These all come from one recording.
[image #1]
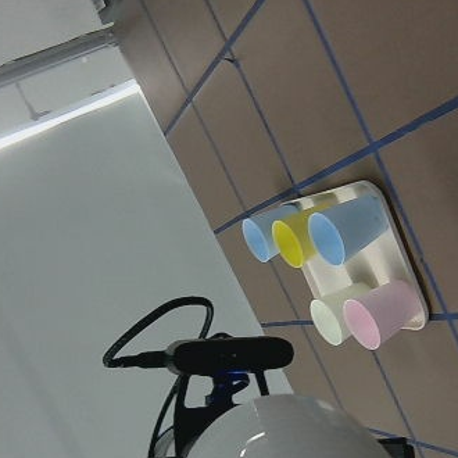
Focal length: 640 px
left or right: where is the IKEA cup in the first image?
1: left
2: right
2
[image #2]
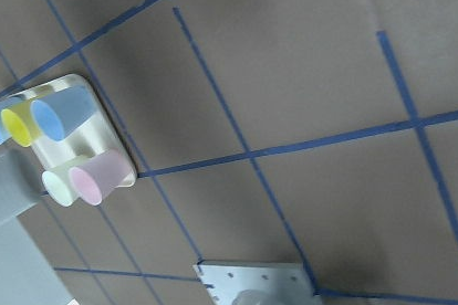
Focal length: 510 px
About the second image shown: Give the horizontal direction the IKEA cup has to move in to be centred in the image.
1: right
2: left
1
